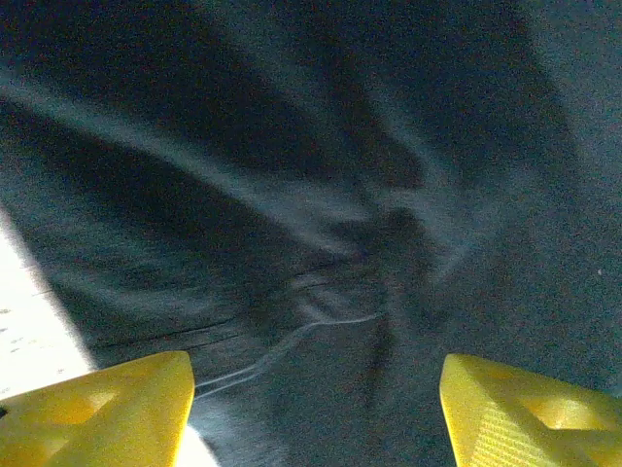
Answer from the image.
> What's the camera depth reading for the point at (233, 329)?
5.4 inches
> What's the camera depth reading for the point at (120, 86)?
3.9 inches
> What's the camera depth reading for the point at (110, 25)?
3.6 inches
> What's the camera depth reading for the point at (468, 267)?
6.6 inches
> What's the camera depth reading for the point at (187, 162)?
4.4 inches
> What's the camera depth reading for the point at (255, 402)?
6.0 inches
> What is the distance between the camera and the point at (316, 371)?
6.5 inches
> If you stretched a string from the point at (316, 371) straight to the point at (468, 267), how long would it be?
3.2 inches
